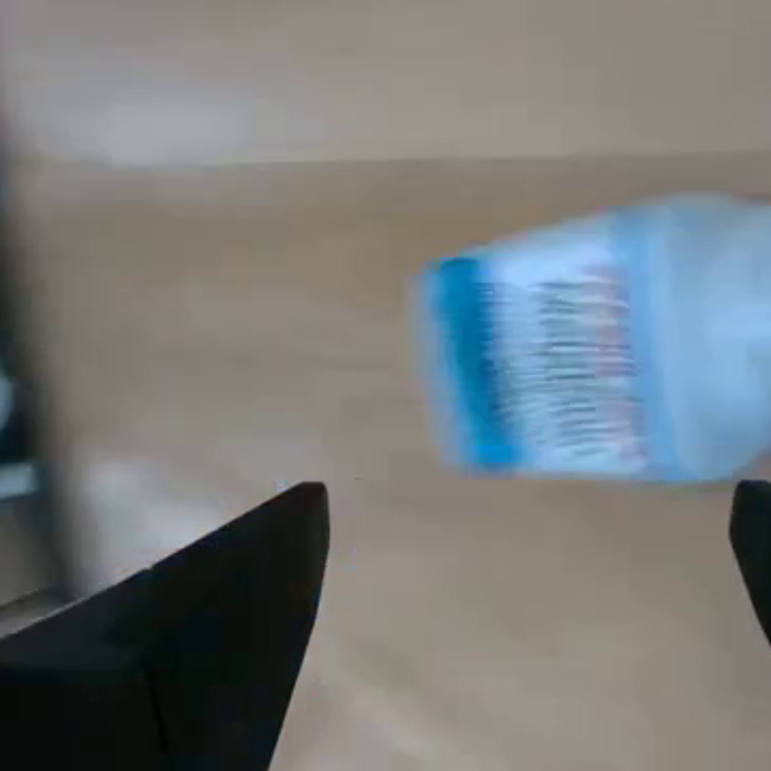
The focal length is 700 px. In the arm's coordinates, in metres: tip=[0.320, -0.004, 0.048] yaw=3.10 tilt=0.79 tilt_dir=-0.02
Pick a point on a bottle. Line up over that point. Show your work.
Bottle: at (652, 341)
Where the gripper would land: (625, 451)
Gap right in the image ≈ 0.002 m
Gap up in the image ≈ 0.022 m
Image right, in the arm's axes = (cos(yaw), sin(yaw)) = (cos(3.10), sin(3.10)) = (-0.999, 0.042)
Image up, in the arm's axes = (-sin(yaw), cos(yaw)) = (-0.042, -0.999)
Move = gap right × image right + gap up × image up = 0.002 × (-0.999, 0.042) + 0.022 × (-0.042, -0.999) = (-0.003, -0.022) m
Target = tip + move = (0.320, -0.004) + (-0.003, -0.022) = (0.317, -0.026) m
Length of the move = √((-0.003)² + (-0.022)²) = 0.022 m
Lined up before the move (within 0.02 m)? 0.022 ≥ 0.02, so no
